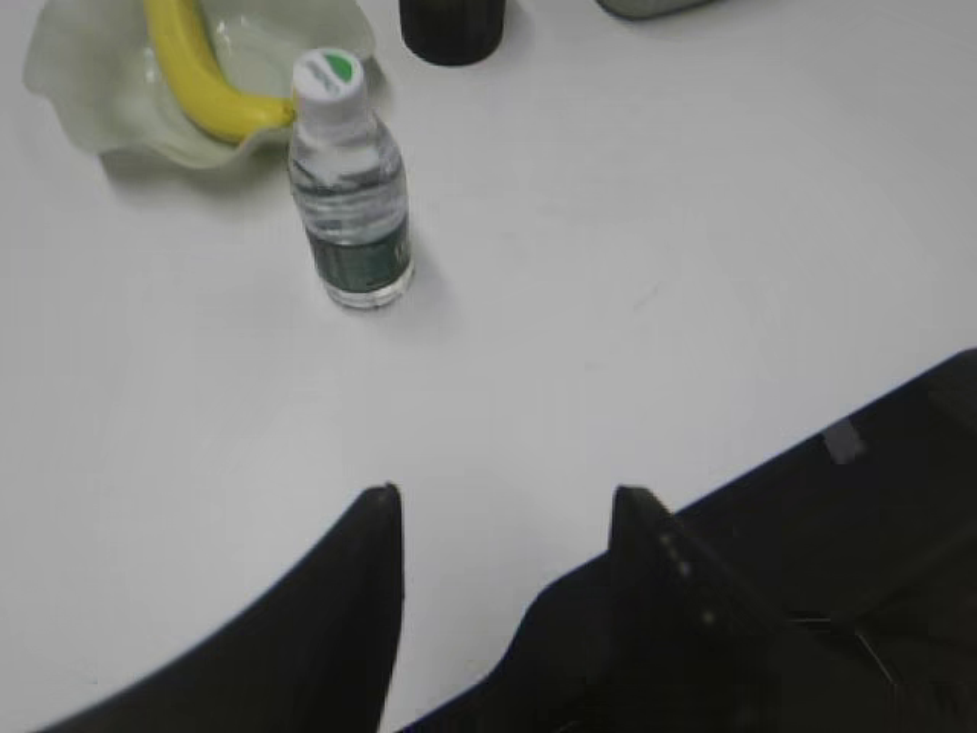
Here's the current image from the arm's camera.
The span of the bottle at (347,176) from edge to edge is 2 inches.
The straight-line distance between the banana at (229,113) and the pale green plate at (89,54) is 5 inches.
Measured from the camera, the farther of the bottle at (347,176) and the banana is the banana.
